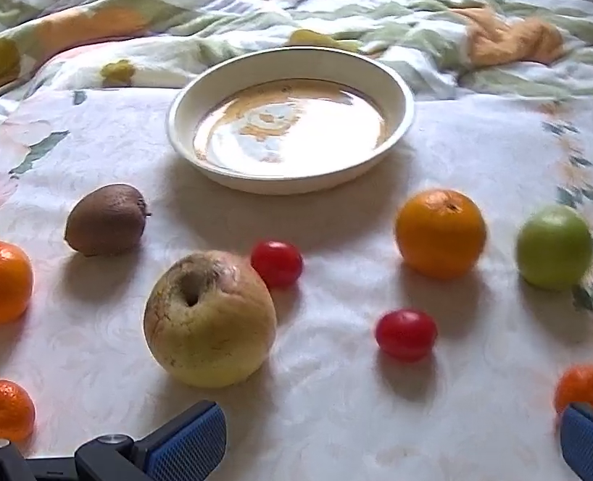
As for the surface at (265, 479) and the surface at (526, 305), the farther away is the surface at (526, 305).
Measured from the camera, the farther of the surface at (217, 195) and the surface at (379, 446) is the surface at (217, 195).
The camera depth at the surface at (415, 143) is 42.8 cm.
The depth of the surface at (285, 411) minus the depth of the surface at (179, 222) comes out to -10.7 cm.
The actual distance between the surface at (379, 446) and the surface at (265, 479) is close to 6.1 cm.
